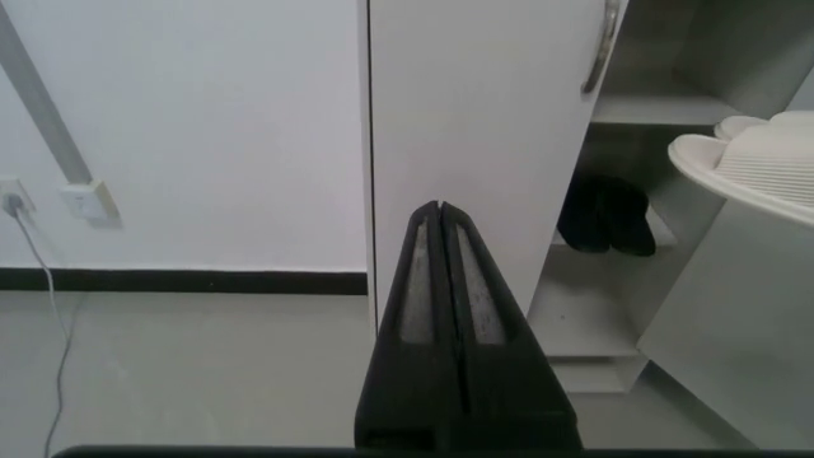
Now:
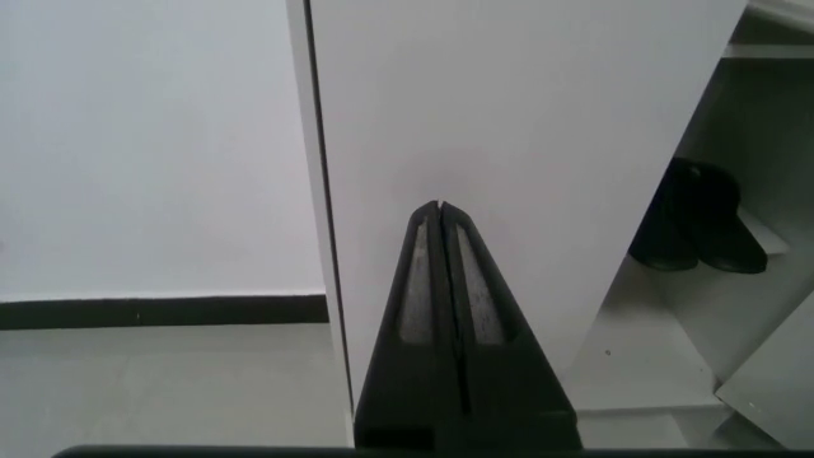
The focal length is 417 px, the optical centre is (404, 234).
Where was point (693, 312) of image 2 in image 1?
[626, 288]
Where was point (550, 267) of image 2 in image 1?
[508, 245]
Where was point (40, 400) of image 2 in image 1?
[146, 342]
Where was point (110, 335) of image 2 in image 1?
[190, 298]
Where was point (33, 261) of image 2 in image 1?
[143, 240]
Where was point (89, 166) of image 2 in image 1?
[196, 172]
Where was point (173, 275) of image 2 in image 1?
[243, 253]
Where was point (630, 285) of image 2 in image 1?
[585, 269]
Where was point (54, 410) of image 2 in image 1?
[157, 349]
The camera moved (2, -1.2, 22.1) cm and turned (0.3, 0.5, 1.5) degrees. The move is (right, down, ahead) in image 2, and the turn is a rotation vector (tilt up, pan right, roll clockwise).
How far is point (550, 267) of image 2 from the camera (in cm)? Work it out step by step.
In image 1: (508, 245)
Lens distortion: small
Without the rotation = (508, 245) rotated by (-0.3, -0.5, -1.5) degrees = (504, 244)
Parallax in x = 504 − 550 = -46 px
Pixels from centre = 504 − 404 = 100 px
Depth = (focal length × move right − pixels from centre × move ahead) / parallax = (417 × 2 − 100 × 22.1) / (-46) = (834 − 2210) / (-46) = -1376 / (-46) = 29.9 cm
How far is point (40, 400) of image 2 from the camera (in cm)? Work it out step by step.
In image 1: (146, 342)
Lens distortion: small
Without the rotation = (146, 342) rotated by (-0.3, -0.5, -1.5) degrees = (144, 352)
Parallax in x = 144 − 40 = 104 px
Pixels from centre = 144 − 404 = -260 px
Depth = (focal length × move right − pixels from centre × move ahead) / parallax = (417 × 2 − (-260) × 22.1) / 104 = (834 − (-5746)) / 104 = 6580 / 104 = 63.3 cm
